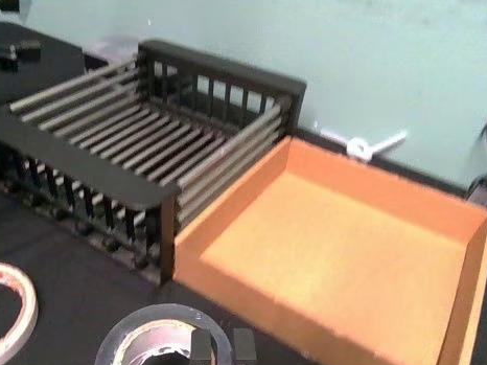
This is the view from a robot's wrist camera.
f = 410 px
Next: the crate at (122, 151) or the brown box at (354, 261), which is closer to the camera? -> brown box
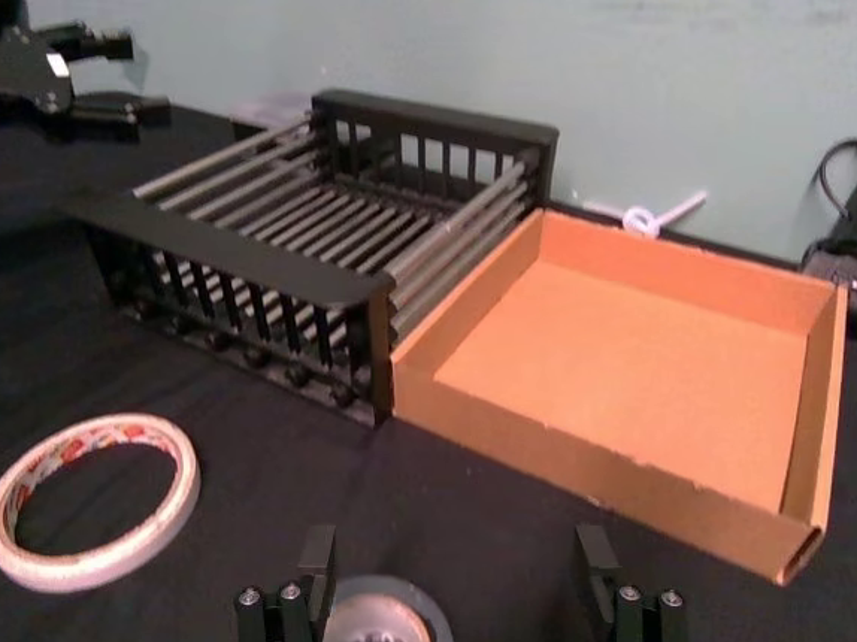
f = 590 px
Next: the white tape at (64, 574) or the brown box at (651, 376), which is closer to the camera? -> white tape
